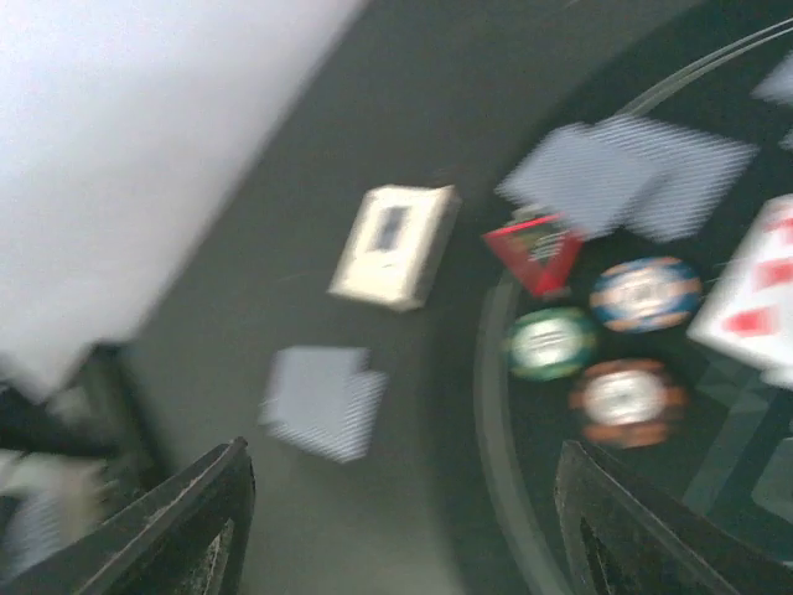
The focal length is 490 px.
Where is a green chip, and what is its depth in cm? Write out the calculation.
Pixel: (552, 341)
Edges: (509, 351), (594, 336)
Span in pixels = sqrt((594 - 509)^2 + (351 - 336)^2) = 86 px
Actual span: about 4.8 cm
Distance = focal length * actual span / span in pixels = 490 * 4.8 / 86 = 27.3 cm
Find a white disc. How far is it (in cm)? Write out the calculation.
Pixel: (626, 397)
Edges: (625, 371), (625, 424)
Span in pixels = 424 - 371 = 53 px
Actual span: about 2.6 cm
Distance = focal length * actual span / span in pixels = 490 * 2.6 / 53 = 24.0 cm
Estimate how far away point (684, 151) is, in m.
0.282
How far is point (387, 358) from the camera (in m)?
0.353
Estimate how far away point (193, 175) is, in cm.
59.9
